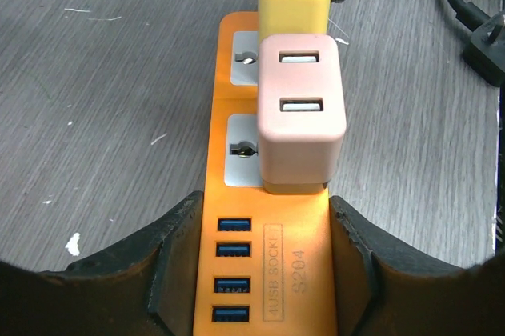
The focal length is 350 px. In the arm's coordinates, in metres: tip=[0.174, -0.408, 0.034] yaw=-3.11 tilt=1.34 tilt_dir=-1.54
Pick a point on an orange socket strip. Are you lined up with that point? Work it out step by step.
Orange socket strip: pixel (270, 310)
Where the gripper would land, going straight down: (265, 202)
Gap right in the picture ≈ 0.003 m
Gap up in the picture ≈ -0.044 m
Picture right, in the arm's axes = (cos(yaw), sin(yaw)) = (cos(-3.11), sin(-3.11)) = (-1.000, -0.032)
Picture up, in the arm's axes = (-sin(yaw), cos(yaw)) = (0.032, -1.000)
Move = gap right × picture right + gap up × picture up = 0.003 × (-1.000, -0.032) + (-0.044) × (0.032, -1.000) = (-0.004, 0.044) m
Goal = tip + move = (0.174, -0.408) + (-0.004, 0.044) = (0.170, -0.364) m
Distance to move = √((-0.004)² + 0.044²) = 0.044 m
Lined up (within 0.02 m)? 0.044 ≥ 0.02, so no
